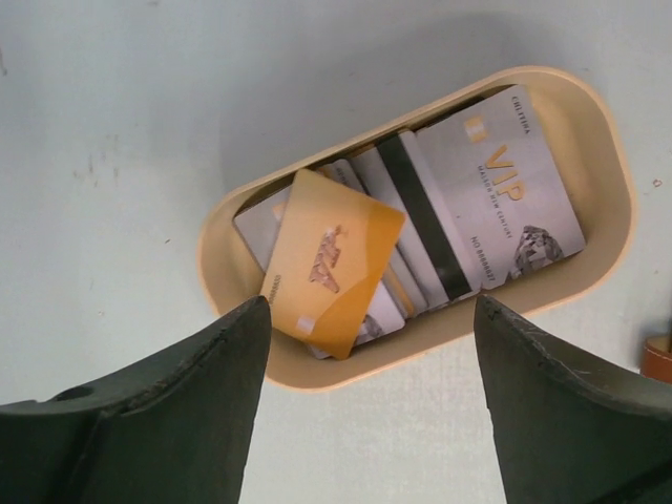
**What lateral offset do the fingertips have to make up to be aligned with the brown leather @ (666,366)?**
right: 15.0 centimeters

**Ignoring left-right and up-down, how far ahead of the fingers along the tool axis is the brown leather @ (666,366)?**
about 1.9 centimeters

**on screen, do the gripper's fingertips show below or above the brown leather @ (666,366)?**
above

